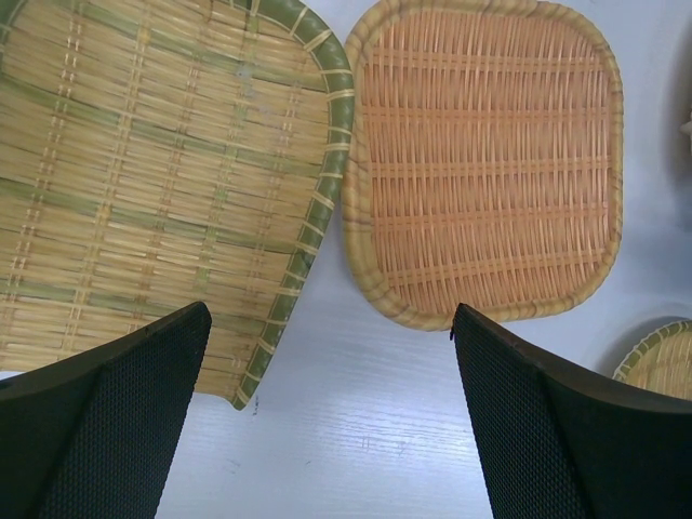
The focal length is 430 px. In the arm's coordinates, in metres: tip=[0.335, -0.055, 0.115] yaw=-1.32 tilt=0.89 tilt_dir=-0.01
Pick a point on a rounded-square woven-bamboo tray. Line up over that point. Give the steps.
Rounded-square woven-bamboo tray: at (176, 130)
Where the gripper would land: (291, 291)
Error right in the picture ≈ -0.057 m
Error up in the picture ≈ 0.082 m
Picture right, in the arm's axes = (cos(yaw), sin(yaw)) = (cos(-1.32), sin(-1.32)) = (0.248, -0.969)
Picture up, in the arm's axes = (-sin(yaw), cos(yaw)) = (0.969, 0.248)
Move = error right * picture right + error up * picture up = -0.057 * (0.248, -0.969) + 0.082 * (0.969, 0.248) = (0.065, 0.076) m
New position = tip + move = (0.335, -0.055) + (0.065, 0.076) = (0.400, 0.021) m
Length of the move = sqrt(0.065^2 + 0.076^2) = 0.100 m
Lined up before moving (within 0.02 m)? 0.100 >= 0.02, so no
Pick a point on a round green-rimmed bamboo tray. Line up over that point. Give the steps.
Round green-rimmed bamboo tray: at (656, 367)
Where the gripper would land: (291, 291)
Error right in the picture ≈ 0.287 m
Error up in the picture ≈ -0.066 m
Picture right, in the arm's axes = (cos(yaw), sin(yaw)) = (cos(-1.32), sin(-1.32)) = (0.248, -0.969)
Picture up, in the arm's axes = (-sin(yaw), cos(yaw)) = (0.969, 0.248)
Move = error right * picture right + error up * picture up = 0.287 * (0.248, -0.969) + (-0.066) * (0.969, 0.248) = (0.007, -0.294) m
New position = tip + move = (0.335, -0.055) + (0.007, -0.294) = (0.342, -0.349) m
Length of the move = sqrt(0.007^2 + (-0.294)^2) = 0.294 m
Lined up before moving (within 0.02 m)? 0.294 >= 0.02, so no
